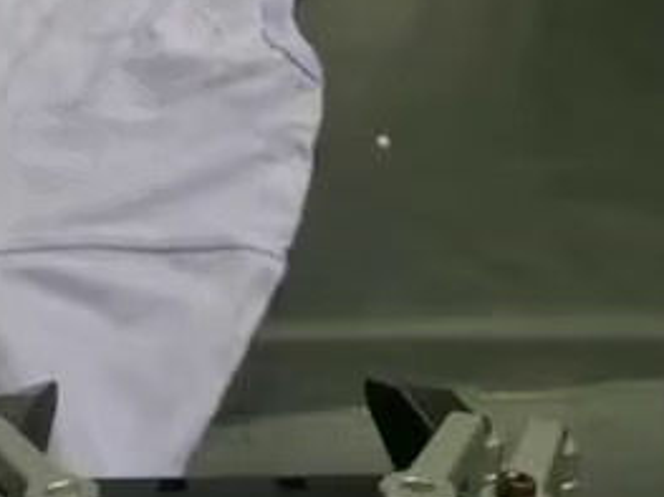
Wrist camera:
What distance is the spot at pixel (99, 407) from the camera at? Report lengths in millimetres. 251 millimetres
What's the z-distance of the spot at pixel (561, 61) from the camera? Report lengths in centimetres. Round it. 39 centimetres
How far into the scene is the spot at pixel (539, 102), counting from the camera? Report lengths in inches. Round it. 15 inches
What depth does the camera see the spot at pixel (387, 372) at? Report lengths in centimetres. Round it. 27 centimetres
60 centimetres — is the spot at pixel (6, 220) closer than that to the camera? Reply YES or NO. YES
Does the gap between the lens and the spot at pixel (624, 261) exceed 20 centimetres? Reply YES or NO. YES
